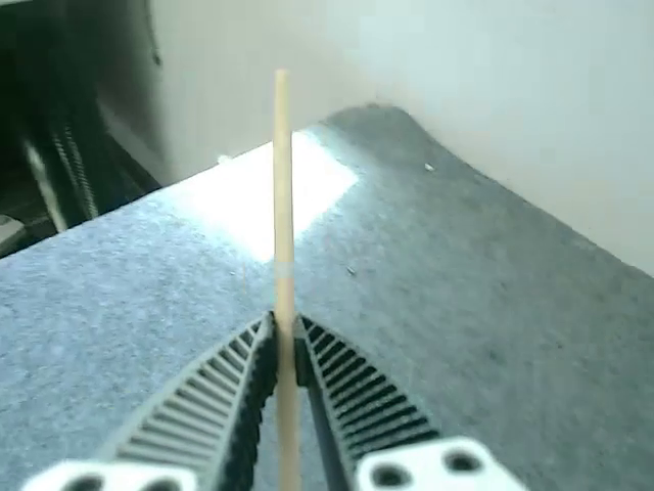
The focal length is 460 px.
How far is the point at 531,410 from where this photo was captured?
315 millimetres

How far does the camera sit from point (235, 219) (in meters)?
0.349

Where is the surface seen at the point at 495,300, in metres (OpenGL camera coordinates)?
(0.135, -0.045, -0.359)

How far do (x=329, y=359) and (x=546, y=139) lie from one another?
0.408m

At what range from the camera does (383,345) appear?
32.5 cm

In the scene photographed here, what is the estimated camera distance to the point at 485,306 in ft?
1.161

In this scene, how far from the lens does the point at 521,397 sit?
0.319 metres

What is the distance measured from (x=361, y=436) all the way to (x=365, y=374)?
0.059 ft

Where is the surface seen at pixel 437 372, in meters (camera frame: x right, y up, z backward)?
(0.081, -0.089, -0.319)

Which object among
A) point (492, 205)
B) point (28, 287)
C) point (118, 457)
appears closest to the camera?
point (118, 457)

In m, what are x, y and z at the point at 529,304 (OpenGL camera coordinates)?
(0.163, -0.048, -0.364)

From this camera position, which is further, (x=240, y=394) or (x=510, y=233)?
(x=510, y=233)

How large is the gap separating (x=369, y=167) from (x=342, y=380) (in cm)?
35.1

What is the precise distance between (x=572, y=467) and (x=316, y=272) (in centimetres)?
21.3

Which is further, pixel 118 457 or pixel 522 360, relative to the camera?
pixel 522 360

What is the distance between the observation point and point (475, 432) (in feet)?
0.993

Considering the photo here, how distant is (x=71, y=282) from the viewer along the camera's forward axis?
303 mm

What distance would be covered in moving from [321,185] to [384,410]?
0.339m

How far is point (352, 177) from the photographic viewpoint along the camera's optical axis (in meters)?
0.427

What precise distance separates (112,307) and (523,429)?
27.9 centimetres

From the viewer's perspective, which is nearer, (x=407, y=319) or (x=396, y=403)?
(x=396, y=403)

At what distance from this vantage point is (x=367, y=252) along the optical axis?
14.64 inches

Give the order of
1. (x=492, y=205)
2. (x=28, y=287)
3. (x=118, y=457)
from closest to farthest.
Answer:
(x=118, y=457), (x=28, y=287), (x=492, y=205)
